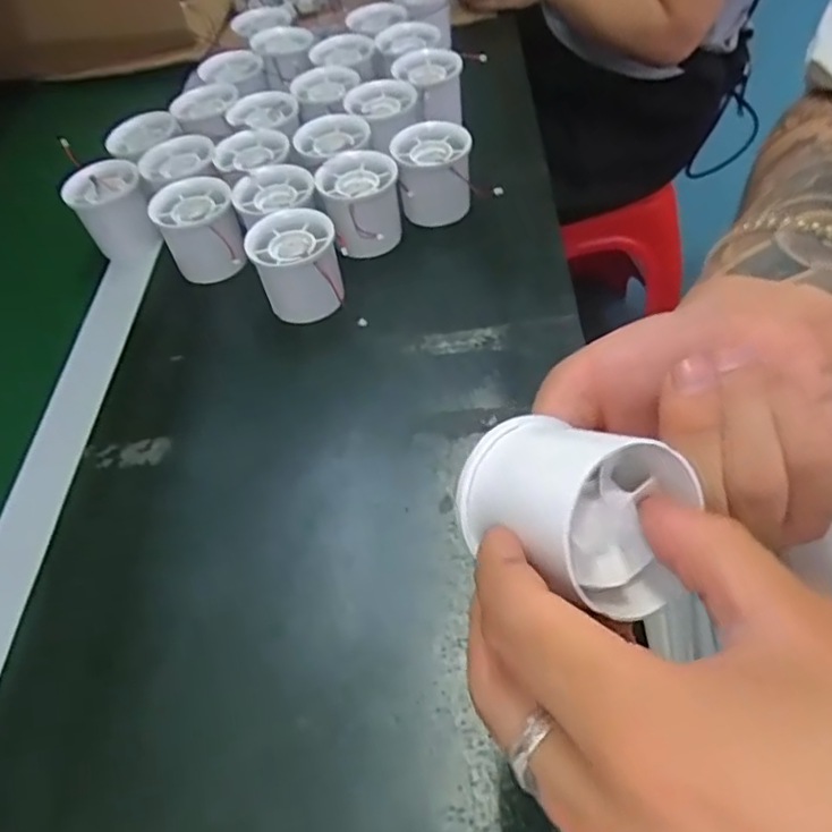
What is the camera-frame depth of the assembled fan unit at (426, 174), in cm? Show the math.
Edges: (430, 120), (430, 227)
Real size parallel to the image plane ≈ 7.9 cm
Apparent size = 227 − 120 = 107 px
Focal length ≈ 690 px
Depth = focal length × real size / apparent size = 690 × 7.9 / 107 = 50.9 cm
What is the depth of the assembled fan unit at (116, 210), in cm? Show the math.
Edges: (93, 162), (126, 260)
Real size parallel to the image plane ≈ 7.8 cm
Apparent size = √((126 − 93)² + (260 − 162)²) = 103 px
Depth = focal length × real size / apparent size = 690 × 7.8 / 103 = 52.3 cm
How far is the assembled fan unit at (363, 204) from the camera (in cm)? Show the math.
Edges: (358, 150), (358, 259)
Real size parallel to the image plane ≈ 7.8 cm
Apparent size = 259 − 150 = 109 px
Depth = focal length × real size / apparent size = 690 × 7.8 / 109 = 49.4 cm
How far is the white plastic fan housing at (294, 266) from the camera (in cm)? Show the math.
Edges: (295, 208), (295, 324)
Real size parallel to the image plane ≈ 7.7 cm
Apparent size = 324 − 208 = 116 px
Depth = focal length × real size / apparent size = 690 × 7.7 / 116 = 45.8 cm
